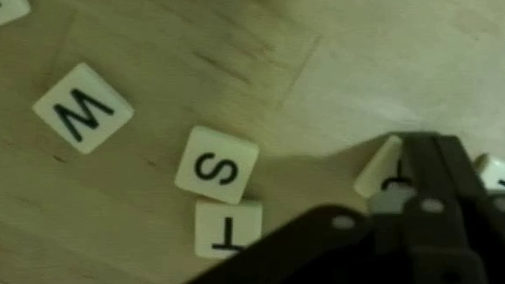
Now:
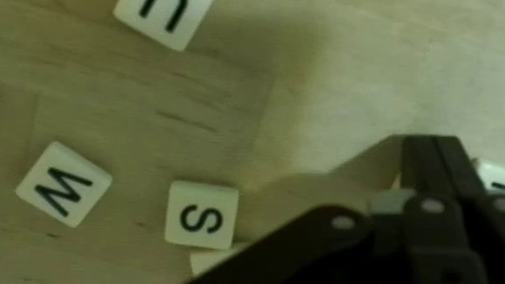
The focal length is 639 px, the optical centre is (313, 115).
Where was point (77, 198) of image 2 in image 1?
[94, 125]
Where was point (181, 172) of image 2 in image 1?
[205, 117]
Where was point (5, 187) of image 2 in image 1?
[23, 101]
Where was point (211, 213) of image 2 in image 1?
[227, 165]
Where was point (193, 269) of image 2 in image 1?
[196, 219]
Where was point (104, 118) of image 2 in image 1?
[139, 49]
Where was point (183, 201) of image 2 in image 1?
[201, 148]
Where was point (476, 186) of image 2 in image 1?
on the gripper
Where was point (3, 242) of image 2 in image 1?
[7, 158]
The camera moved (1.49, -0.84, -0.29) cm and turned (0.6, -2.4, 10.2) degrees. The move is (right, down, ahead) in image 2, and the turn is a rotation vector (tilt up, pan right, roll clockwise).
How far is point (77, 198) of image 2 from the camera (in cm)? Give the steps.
In image 1: (94, 125)
Lens distortion: small
Corrected for the turn = (94, 125) rotated by (-0.6, 2.4, -10.2) degrees = (129, 167)
Shift in x = 129 - 77 = 52 px
Pixels from centre = 129 - 313 = -184 px
Depth = (focal length * move right - pixels from centre * move ahead) / shift = (639 * 1.49 - (-184) * (-0.29)) / 52 = (952.11 - 53.36) / 52 = 898.75 / 52 = 17.3 cm
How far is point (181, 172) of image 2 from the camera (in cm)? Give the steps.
In image 1: (205, 117)
Lens distortion: small
Corrected for the turn = (205, 117) rotated by (-0.6, 2.4, -10.2) degrees = (235, 140)
Shift in x = 235 - 181 = 54 px
Pixels from centre = 235 - 313 = -78 px
Depth = (focal length * move right - pixels from centre * move ahead) / shift = (639 * 1.49 - (-78) * (-0.29)) / 54 = (952.11 - 22.62) / 54 = 929.49 / 54 = 17.2 cm
